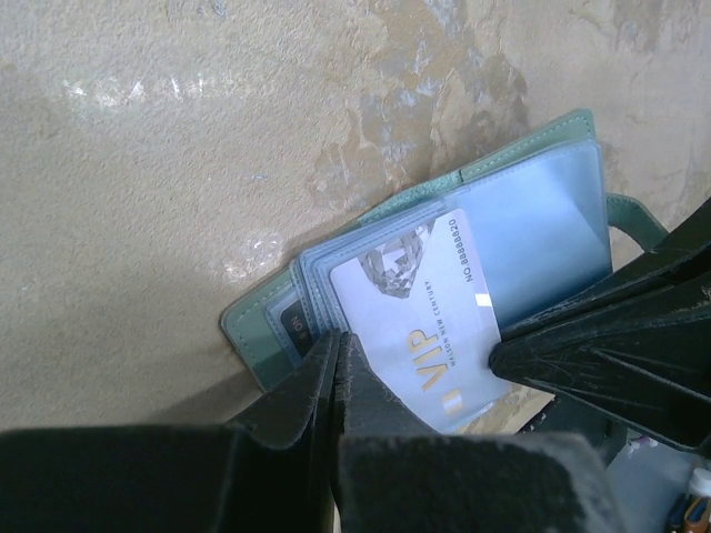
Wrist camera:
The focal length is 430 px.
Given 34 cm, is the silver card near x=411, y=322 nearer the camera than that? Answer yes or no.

Yes

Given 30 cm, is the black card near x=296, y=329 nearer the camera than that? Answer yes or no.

Yes

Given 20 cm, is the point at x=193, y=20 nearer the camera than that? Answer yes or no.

Yes

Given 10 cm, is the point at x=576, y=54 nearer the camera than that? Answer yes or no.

No

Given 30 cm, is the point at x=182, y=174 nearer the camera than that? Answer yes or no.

Yes

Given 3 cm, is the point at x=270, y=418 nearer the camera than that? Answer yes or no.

No

